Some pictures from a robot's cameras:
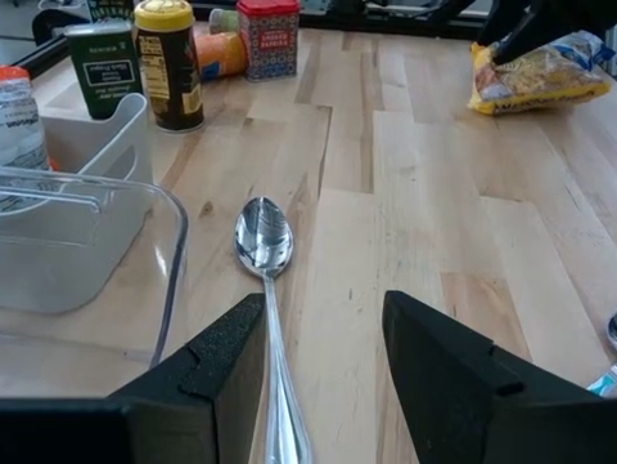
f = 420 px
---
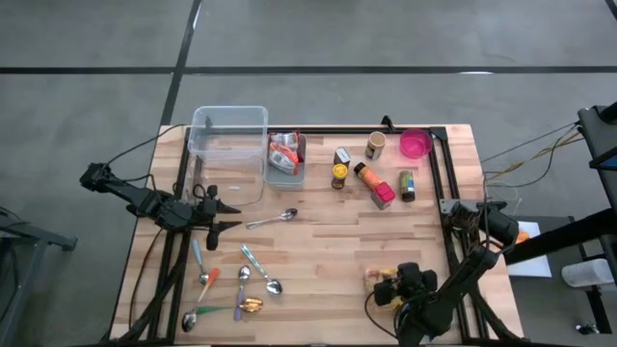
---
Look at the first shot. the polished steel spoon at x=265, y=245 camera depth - 27.1 cm.
